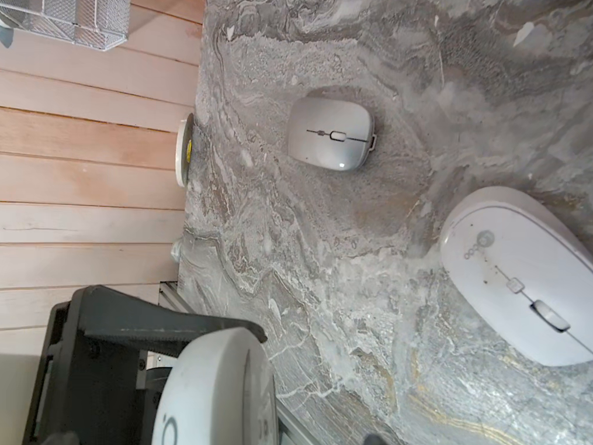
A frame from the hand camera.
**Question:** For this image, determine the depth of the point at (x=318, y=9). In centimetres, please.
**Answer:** 41.1 cm

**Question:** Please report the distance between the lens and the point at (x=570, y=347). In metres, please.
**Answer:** 0.233 m

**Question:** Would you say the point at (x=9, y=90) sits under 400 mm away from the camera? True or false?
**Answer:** False

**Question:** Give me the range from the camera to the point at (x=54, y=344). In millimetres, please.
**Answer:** 156 mm

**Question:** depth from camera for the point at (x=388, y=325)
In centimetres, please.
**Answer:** 33.8 cm

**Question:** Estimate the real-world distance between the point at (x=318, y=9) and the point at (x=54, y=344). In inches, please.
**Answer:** 14.9 in

